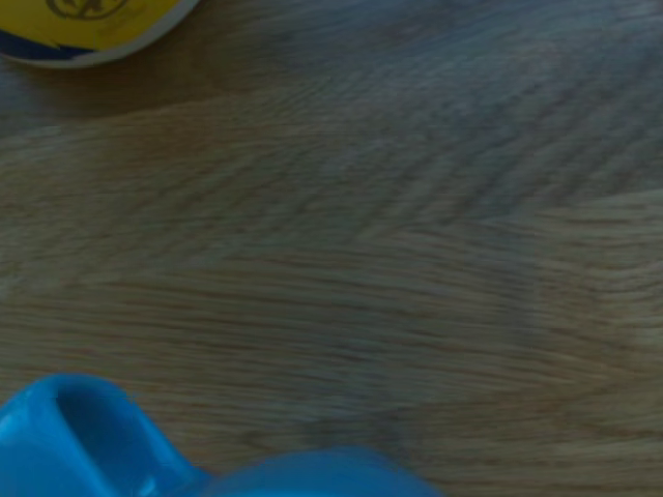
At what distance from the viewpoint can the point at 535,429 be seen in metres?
0.18

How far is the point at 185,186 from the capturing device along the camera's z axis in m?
0.19

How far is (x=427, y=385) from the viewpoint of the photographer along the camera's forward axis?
0.18 meters

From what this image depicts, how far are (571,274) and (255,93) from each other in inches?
4.33

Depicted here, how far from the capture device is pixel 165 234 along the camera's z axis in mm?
192

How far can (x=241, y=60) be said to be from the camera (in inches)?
7.65

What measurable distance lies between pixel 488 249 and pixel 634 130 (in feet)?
0.18

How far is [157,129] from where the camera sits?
0.19 meters

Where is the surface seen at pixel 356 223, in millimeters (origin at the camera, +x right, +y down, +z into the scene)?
(5, -9, 189)

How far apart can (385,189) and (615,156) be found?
68 millimetres

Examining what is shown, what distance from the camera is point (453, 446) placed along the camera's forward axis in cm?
18.2

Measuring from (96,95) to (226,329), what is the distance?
84 millimetres

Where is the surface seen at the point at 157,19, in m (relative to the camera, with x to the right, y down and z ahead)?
(-0.053, -0.068, 0.183)

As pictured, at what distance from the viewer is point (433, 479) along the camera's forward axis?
182 millimetres

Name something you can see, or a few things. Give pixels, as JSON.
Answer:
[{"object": "mug", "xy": [92, 444]}]
